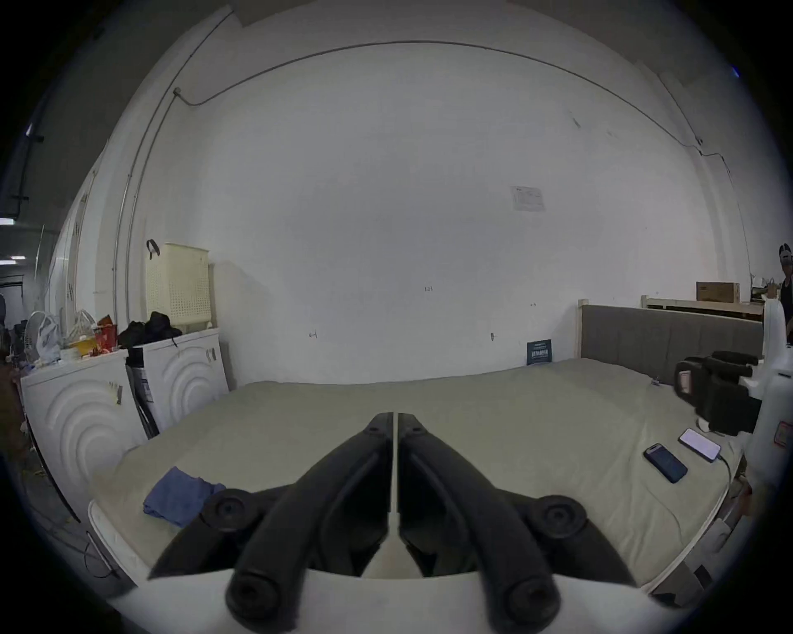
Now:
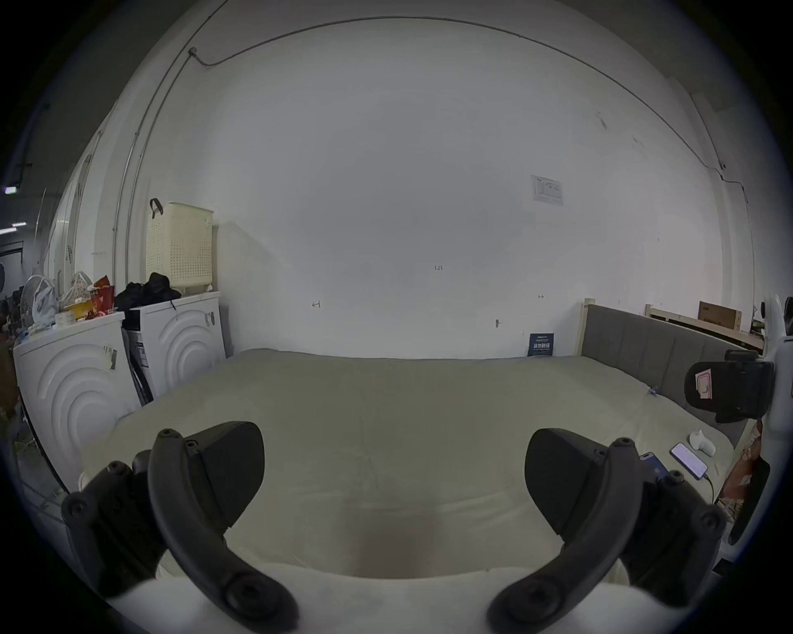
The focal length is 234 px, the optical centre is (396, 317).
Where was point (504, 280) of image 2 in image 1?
[495, 293]
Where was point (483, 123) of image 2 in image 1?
[458, 141]
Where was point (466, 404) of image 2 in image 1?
[464, 419]
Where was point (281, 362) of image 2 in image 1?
[282, 393]
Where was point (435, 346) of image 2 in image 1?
[432, 365]
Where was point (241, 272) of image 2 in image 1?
[238, 307]
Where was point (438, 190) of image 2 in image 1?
[420, 212]
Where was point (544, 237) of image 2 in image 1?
[530, 245]
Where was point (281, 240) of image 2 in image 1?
[275, 274]
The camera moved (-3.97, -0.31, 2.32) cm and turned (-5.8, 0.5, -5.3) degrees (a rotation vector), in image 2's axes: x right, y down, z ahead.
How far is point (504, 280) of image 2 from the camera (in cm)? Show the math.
Match in image 1: (495, 293)
Lens distortion: too large to triangulate
Estimated depth ≈ 116.1 cm
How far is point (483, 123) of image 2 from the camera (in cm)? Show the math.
Match in image 1: (458, 141)
Lens distortion: too large to triangulate
Estimated depth ≈ 99.8 cm
